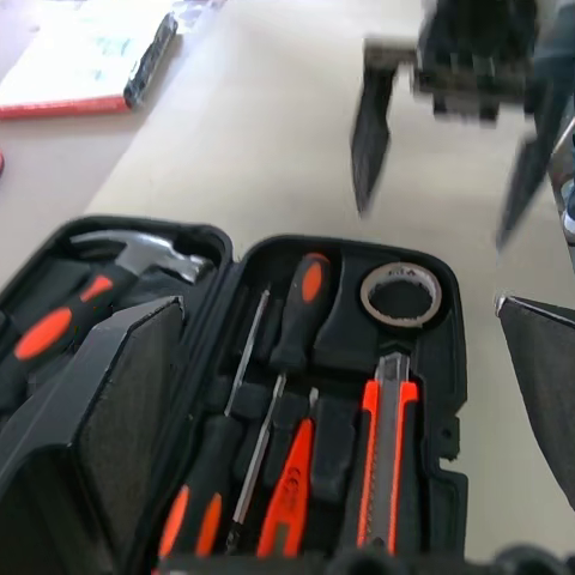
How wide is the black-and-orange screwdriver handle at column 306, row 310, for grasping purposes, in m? 0.024 m.
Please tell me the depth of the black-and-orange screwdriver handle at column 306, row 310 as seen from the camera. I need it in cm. 27.4 cm.
